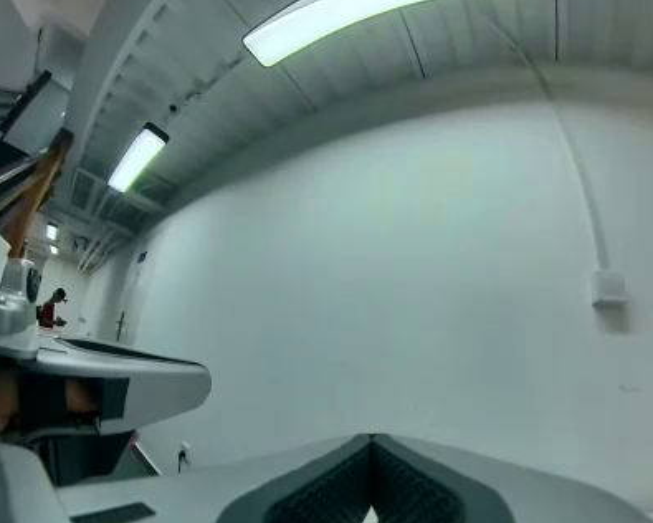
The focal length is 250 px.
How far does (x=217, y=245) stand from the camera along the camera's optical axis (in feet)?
5.338

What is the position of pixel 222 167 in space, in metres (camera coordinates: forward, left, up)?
(2.185, 0.928, 0.837)

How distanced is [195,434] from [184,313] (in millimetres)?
769

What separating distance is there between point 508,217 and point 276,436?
1.141 metres

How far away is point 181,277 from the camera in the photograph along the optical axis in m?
1.806

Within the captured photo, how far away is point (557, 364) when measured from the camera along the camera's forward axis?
1.399ft

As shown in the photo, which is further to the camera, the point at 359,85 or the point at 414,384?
the point at 359,85

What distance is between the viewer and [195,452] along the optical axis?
1056 mm

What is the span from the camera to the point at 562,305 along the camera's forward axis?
1.568 ft

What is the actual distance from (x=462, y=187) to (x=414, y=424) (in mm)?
808

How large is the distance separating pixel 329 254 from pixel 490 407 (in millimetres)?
788

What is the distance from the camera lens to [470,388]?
0.535 m

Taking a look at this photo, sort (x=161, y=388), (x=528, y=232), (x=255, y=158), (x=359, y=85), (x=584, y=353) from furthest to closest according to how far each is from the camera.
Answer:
(x=255, y=158), (x=359, y=85), (x=528, y=232), (x=584, y=353), (x=161, y=388)

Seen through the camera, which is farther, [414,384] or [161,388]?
[414,384]

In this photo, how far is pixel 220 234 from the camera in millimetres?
1655

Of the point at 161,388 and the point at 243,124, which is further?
the point at 243,124

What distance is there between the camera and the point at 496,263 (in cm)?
63.5

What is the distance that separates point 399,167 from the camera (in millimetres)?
1013

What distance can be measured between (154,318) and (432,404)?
2.169m

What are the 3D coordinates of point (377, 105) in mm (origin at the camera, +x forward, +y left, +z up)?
(1319, -258, 895)

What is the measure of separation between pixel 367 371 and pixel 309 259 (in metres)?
0.539

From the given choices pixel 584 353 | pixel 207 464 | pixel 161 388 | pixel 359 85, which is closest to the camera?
pixel 161 388

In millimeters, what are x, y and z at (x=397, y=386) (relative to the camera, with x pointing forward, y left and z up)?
(653, -204, -368)
